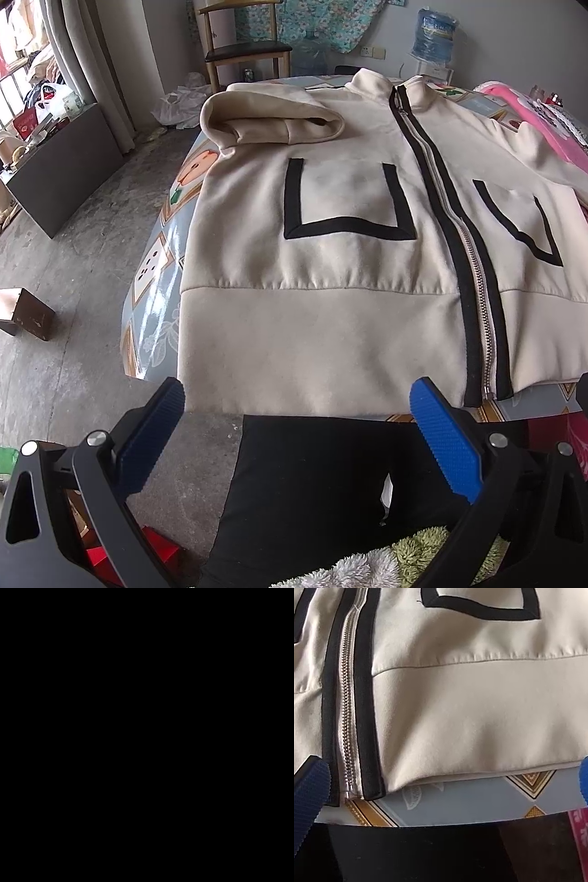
Please report the distance between the lens and the surface at (390, 698). Report lengths in mm. Roughly is fine.
212 mm.
Need depth of the surface at (561, 766) from the camera. Report lengths in mm. Roughly is fine.
204 mm.
Where along the depth axis is the surface at (441, 789), counting from the camera, in mm? Roughly is fine.
207 mm.
Camera-to-surface at (472, 673) range, in mm? Roughly is fine.
227 mm.
